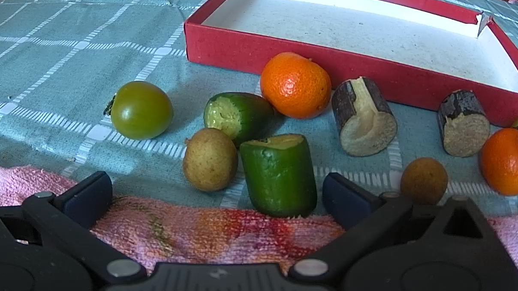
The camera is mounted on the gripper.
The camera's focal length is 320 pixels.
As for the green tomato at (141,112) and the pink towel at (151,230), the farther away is the green tomato.
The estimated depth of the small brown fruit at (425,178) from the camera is 128 mm.
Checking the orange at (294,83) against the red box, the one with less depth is the orange.
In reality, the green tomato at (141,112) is 35 mm wide.
